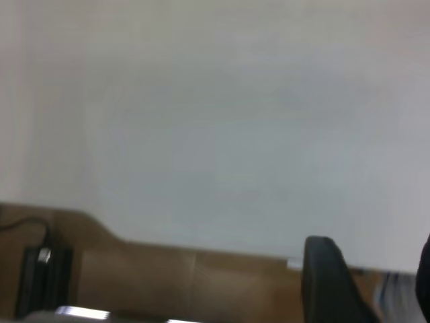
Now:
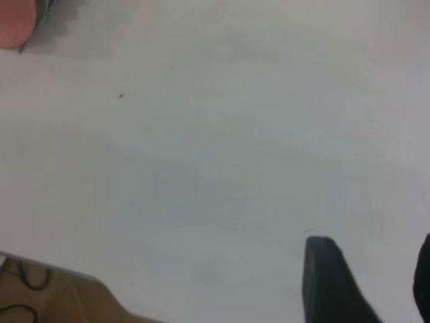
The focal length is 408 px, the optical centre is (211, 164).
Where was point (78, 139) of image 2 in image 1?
[28, 61]
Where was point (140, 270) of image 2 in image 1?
[126, 195]
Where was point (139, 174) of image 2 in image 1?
[104, 92]
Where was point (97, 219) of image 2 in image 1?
[69, 149]
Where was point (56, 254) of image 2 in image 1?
[36, 192]
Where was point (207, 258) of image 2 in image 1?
[193, 173]
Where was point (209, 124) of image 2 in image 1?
[171, 19]
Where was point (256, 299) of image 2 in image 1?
[248, 205]
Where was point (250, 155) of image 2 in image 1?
[223, 51]
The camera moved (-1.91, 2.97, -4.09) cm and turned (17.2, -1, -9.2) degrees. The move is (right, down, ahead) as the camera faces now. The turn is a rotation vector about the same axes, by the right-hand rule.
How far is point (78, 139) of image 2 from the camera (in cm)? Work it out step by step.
Same point in image 1: (28, 61)
Lens distortion: small
Without the rotation = (28, 61) rotated by (-17.2, 1, 9.2) degrees = (52, 159)
Parallax in x = 52 - 78 = -26 px
Pixels from centre = 52 - 211 = -159 px
Depth = (focal length * move right - pixels from centre * move ahead) / parallax = (408 * (-1.91) - (-159) * (-4.09)) / (-26) = (-779.28 - 650.31) / (-26) = -1429.59 / (-26) = 55.0 cm
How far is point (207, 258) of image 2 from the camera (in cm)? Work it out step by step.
Same point in image 1: (193, 173)
Lens distortion: small
Without the rotation = (193, 173) rotated by (-17.2, 1, 9.2) degrees = (188, 297)
Parallax in y = 297 - 258 = 39 px
Pixels from centre = 297 - 164 = 133 px
Depth = (focal length * move down - pixels from centre * move ahead) / parallax = (408 * 2.97 - 133 * (-4.09)) / 39 = (1211.76 - (-543.97)) / 39 = 1755.73 / 39 = 45.0 cm
